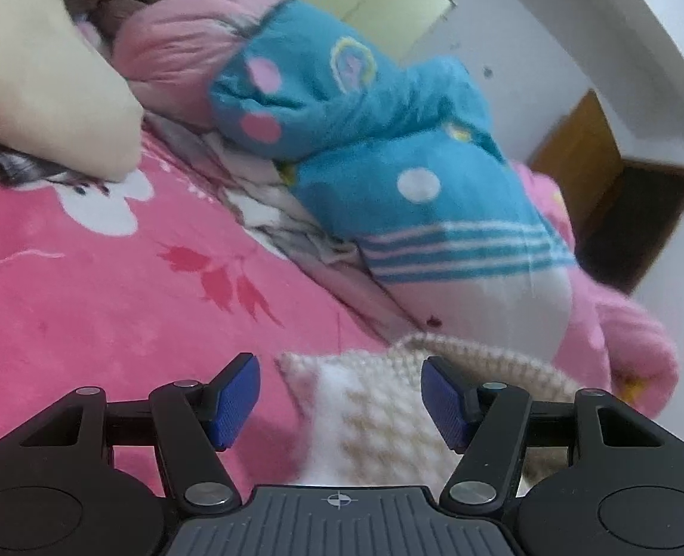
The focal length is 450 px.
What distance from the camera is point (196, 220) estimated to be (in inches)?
19.21

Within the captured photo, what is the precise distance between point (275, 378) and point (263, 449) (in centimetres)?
8.8

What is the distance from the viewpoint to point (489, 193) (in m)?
0.61

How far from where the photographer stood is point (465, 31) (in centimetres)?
228.5

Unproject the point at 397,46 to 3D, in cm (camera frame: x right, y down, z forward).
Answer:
(27.5, -113.3, 198.3)

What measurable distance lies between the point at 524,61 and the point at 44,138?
275.2 cm

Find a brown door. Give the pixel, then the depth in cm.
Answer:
[578, 165], 241.2 cm

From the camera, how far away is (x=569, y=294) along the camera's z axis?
20.98 inches

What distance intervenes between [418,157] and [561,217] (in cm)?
37.2

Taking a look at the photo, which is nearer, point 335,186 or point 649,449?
point 649,449

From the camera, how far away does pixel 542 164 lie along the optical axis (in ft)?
7.81

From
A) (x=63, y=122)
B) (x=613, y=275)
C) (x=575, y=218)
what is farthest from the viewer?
(x=575, y=218)

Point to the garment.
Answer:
(374, 429)

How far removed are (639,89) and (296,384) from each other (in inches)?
126.61

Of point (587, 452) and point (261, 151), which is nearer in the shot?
point (587, 452)

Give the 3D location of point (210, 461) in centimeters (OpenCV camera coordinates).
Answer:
(-2.2, 3.1, 7.0)

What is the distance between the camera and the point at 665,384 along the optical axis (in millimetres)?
630

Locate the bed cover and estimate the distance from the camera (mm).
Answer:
(40,285), 201 mm

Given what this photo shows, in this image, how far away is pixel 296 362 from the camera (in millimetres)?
342

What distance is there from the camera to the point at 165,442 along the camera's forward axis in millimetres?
73
